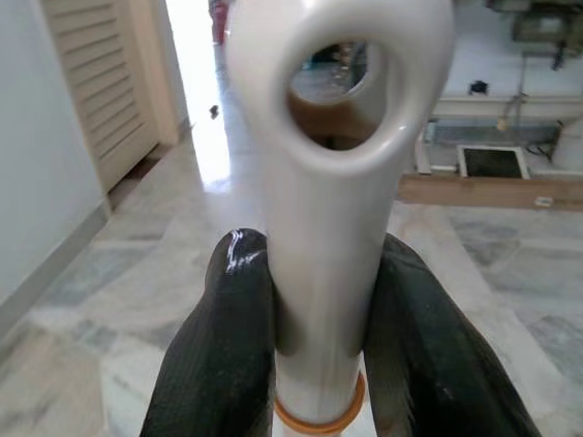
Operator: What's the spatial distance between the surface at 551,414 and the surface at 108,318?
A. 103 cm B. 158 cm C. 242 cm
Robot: A
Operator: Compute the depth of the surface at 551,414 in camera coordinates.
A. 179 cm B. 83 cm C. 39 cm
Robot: B
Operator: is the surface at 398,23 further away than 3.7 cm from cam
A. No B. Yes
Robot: B
